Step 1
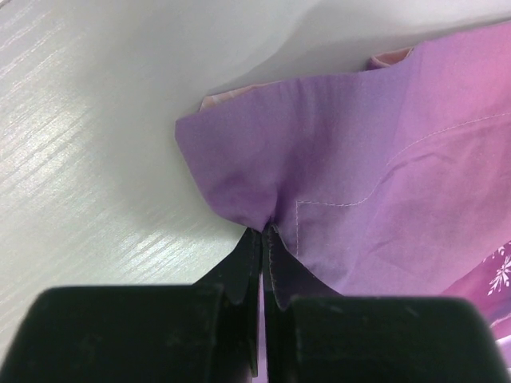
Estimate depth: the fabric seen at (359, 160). 0.141 m
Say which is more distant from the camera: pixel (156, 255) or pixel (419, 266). pixel (419, 266)
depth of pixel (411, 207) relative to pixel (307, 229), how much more 0.026 m
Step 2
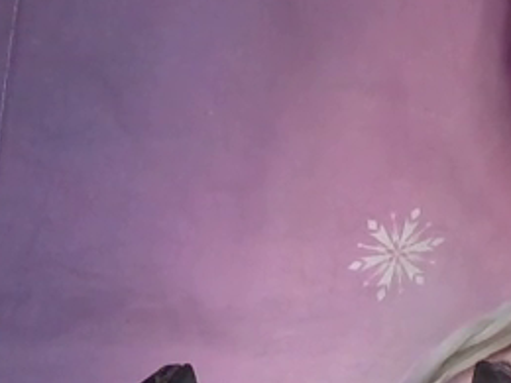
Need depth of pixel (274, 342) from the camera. 0.273 m
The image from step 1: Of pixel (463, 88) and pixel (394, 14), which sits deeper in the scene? pixel (463, 88)
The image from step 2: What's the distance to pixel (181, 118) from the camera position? 0.232 m
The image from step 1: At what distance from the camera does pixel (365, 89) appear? 0.129 m
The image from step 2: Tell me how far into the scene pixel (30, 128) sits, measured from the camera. 0.224 m
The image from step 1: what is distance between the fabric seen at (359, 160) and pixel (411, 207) 0.056 m
